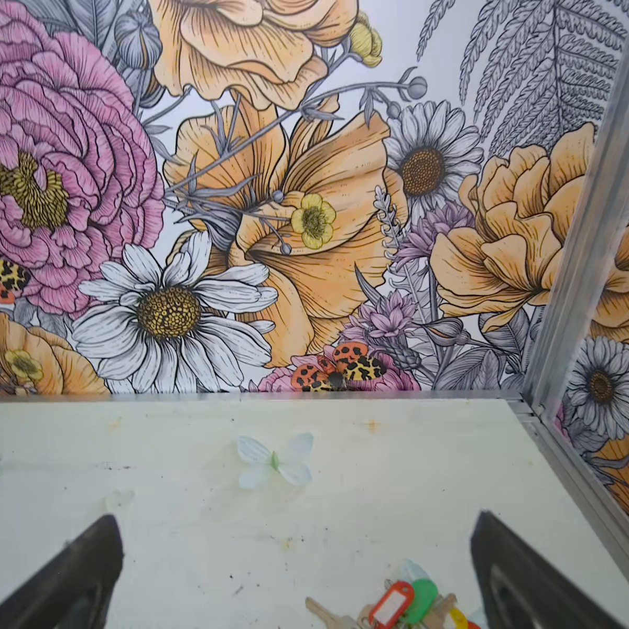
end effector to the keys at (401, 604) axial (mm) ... 112
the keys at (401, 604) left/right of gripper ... right
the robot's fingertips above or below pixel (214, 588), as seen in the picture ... above
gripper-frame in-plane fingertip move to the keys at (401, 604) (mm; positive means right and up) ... 95, -249
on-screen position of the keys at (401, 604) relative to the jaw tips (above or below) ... below
